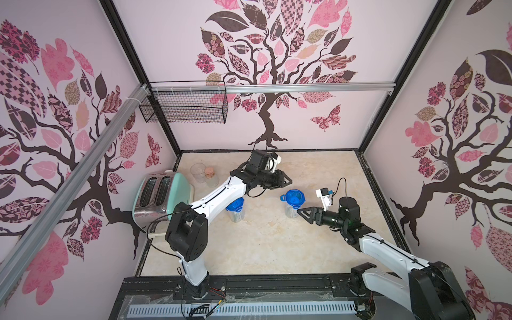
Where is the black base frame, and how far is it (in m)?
(326, 287), 0.765 m
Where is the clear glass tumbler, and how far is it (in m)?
(198, 170), 1.093 m
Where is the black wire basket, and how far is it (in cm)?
(213, 107), 82.1 cm
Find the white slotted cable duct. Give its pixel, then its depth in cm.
(134, 312), 71.0 cm
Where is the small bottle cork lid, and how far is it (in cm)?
(212, 181), 105.1 cm
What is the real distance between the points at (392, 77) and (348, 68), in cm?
23.1
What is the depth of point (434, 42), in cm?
77.2
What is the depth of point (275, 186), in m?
0.736
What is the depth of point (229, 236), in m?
0.901
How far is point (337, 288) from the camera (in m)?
0.746
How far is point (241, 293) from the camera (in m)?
0.746
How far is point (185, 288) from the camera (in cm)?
75.4
